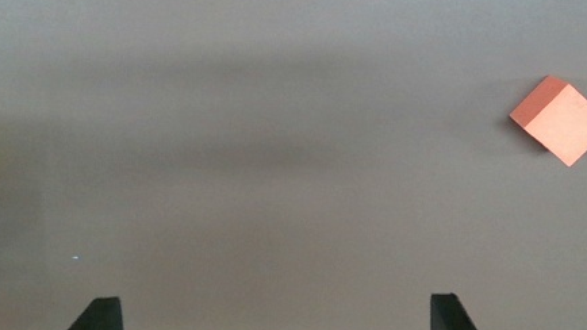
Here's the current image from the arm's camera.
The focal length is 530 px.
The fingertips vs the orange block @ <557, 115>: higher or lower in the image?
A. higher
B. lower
B.
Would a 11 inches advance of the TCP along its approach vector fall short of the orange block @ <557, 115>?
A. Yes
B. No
A.
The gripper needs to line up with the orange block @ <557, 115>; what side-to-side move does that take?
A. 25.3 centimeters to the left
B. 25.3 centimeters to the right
B.
